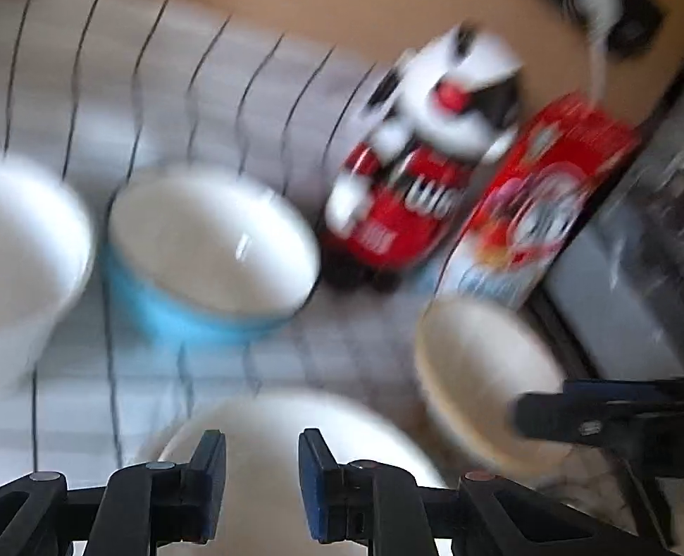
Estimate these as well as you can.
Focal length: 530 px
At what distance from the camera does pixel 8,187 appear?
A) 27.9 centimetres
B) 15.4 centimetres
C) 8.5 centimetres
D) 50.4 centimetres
A
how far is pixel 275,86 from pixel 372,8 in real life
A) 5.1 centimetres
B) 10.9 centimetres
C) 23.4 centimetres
B
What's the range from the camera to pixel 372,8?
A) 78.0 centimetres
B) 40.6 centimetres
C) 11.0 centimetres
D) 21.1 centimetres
B
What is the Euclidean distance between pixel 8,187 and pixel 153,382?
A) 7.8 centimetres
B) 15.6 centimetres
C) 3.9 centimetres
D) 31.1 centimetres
B
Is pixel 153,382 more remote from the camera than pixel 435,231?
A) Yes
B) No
B
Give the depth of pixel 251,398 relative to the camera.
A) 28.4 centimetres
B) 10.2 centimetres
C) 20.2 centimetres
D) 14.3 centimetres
A
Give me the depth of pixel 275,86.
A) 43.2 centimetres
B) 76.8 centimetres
A
